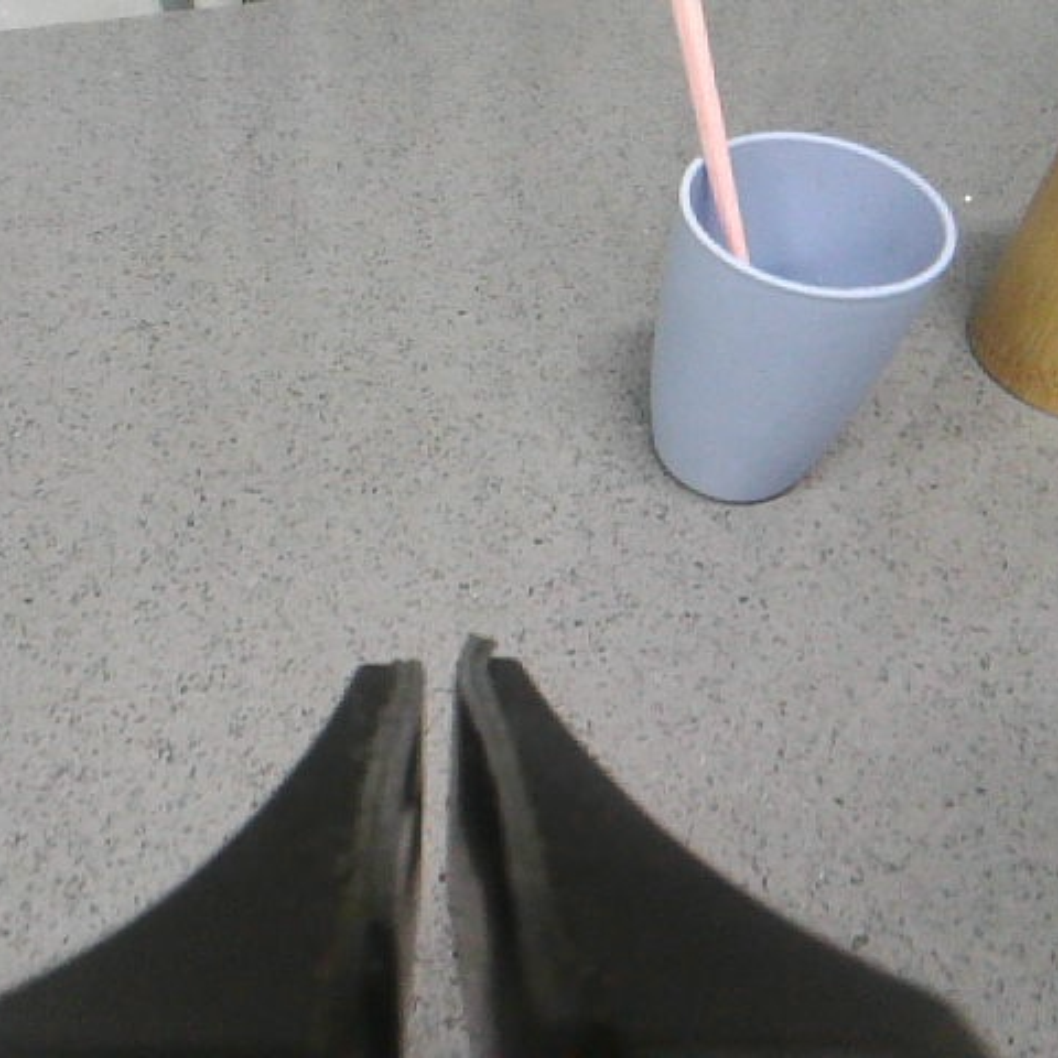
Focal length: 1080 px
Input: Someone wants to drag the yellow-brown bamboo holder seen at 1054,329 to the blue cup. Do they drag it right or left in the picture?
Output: left
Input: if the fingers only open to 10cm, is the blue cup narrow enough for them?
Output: yes
